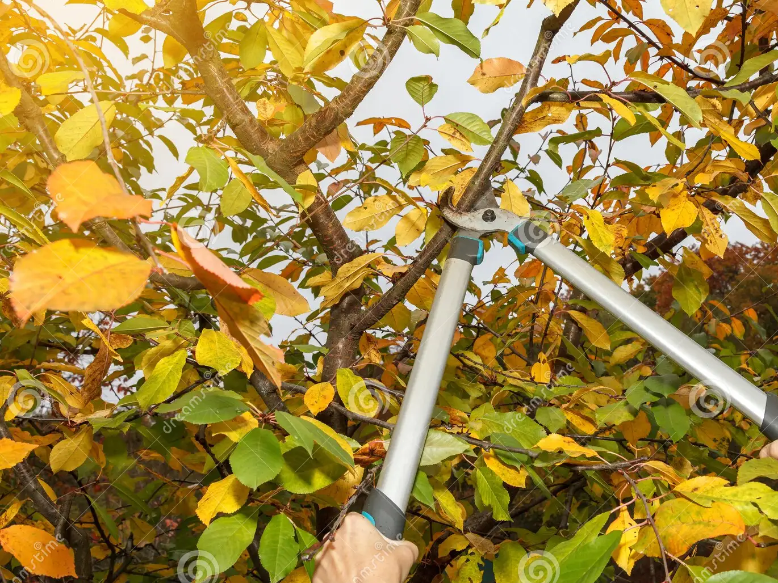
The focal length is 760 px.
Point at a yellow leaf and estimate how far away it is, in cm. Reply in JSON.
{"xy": [75, 279], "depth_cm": 46.2}
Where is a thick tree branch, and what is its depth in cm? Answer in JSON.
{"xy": [479, 177], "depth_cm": 90.5}
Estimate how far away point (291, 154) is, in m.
0.95
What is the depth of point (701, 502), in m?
0.64
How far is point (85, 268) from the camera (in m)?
0.47
